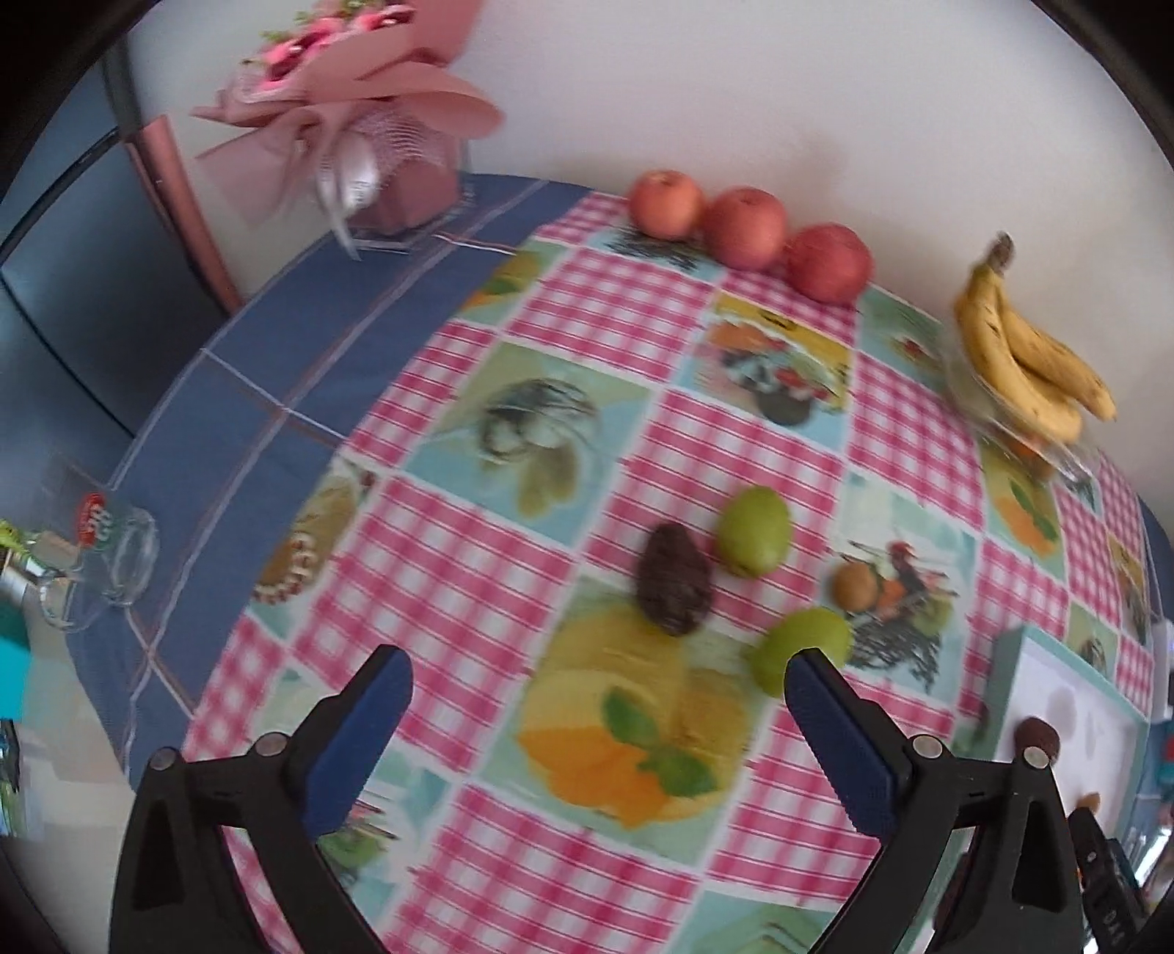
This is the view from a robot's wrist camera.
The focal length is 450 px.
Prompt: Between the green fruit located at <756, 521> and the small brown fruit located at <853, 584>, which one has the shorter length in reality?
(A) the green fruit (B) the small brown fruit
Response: B

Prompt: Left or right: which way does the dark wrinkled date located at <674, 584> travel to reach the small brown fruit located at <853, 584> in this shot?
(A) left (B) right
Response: B

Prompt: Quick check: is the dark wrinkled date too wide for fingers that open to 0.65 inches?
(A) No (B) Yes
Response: B

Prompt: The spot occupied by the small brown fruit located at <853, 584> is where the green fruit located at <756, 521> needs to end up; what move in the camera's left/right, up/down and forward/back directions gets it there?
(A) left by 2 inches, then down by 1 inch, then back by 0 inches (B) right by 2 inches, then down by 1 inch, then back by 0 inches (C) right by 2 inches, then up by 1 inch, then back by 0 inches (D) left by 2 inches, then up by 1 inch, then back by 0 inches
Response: B

